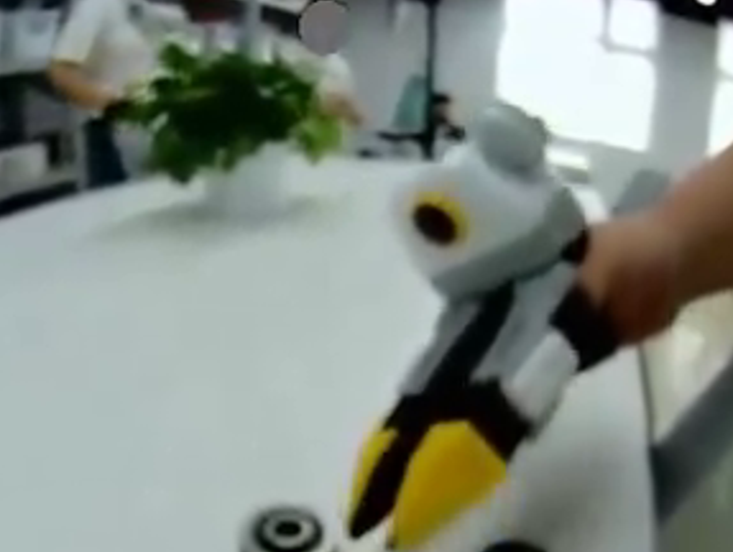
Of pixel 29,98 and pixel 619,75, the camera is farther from pixel 619,75.
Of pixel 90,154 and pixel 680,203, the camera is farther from pixel 90,154.
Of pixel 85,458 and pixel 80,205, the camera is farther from pixel 80,205.
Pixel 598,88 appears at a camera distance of 4.38 metres.
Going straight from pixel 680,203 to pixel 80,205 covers 1.12 metres.
